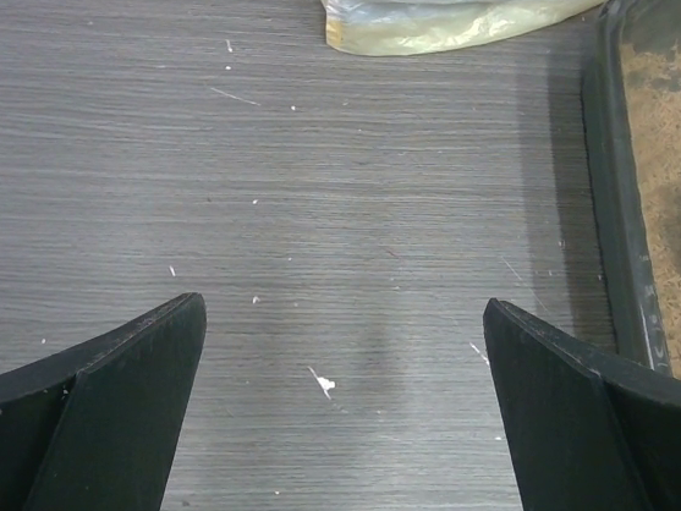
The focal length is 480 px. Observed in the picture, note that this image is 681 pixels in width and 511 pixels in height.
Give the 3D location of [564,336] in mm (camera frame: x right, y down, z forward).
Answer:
(52, 19, 109)

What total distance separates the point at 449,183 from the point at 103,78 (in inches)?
9.88

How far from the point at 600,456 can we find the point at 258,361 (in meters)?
0.24

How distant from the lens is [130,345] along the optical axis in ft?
0.33

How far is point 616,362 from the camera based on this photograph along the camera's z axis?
0.09 meters

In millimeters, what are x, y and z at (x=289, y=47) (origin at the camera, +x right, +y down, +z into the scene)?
(-37, -150, 342)

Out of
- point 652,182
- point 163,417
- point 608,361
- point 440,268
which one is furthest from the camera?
point 440,268

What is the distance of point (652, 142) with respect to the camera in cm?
25.7

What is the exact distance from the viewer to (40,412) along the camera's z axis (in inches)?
2.80

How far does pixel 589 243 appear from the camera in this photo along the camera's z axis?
0.32 meters

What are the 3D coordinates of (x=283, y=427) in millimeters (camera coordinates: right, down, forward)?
(-35, 105, 291)

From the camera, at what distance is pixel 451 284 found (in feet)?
1.02

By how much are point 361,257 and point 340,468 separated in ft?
0.43

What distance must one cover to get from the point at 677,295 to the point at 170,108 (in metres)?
0.33

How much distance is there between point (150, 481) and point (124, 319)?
8.29 inches

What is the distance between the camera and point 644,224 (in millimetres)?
258

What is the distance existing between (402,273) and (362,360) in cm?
6.2

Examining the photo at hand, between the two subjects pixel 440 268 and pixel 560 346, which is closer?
pixel 560 346

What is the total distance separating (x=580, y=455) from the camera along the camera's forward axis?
0.09 m

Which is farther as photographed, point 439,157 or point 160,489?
point 439,157

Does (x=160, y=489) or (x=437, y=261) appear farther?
(x=437, y=261)

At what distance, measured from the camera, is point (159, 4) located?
0.34 metres

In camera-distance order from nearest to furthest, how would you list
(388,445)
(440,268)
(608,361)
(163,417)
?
(608,361)
(163,417)
(388,445)
(440,268)
